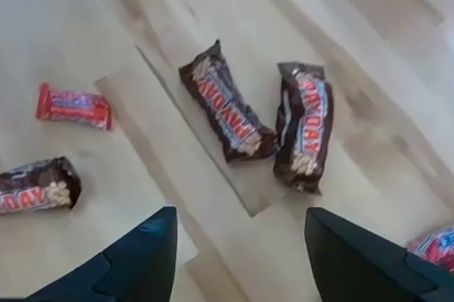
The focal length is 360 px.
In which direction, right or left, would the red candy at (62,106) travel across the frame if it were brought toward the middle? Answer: right
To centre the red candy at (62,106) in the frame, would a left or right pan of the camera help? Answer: left
